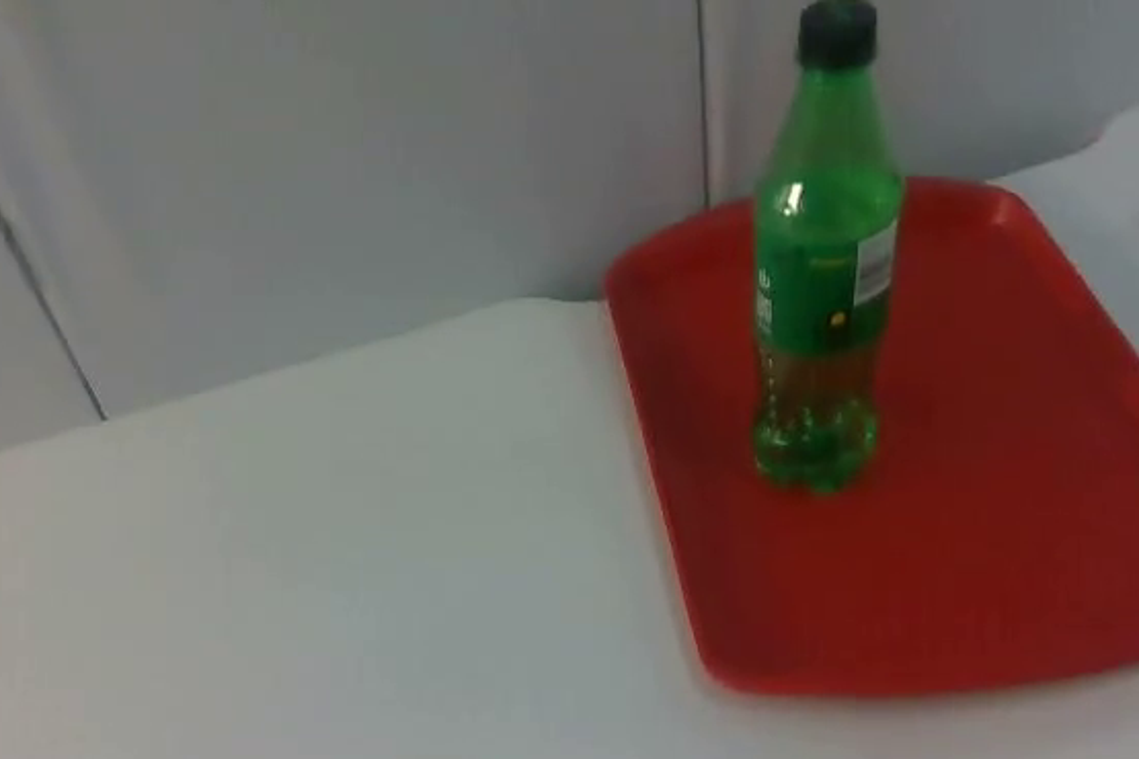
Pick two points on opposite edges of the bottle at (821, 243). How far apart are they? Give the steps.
True span ≈ 5.7 cm
Edges: (756, 237), (893, 251)
Span in pixels = √((893 - 756)² + (251 - 237)²) = 138 px
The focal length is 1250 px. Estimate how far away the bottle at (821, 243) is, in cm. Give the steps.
Distance = focal length · true span / span in pixels = 1250 · 5.7 / 138 = 51.6 cm
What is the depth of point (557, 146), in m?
0.728
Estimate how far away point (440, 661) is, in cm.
59.8
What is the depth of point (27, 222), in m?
0.663
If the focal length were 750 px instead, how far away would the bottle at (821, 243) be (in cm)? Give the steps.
Distance = focal length · true span / span in pixels = 750 · 5.7 / 138 = 31.0 cm
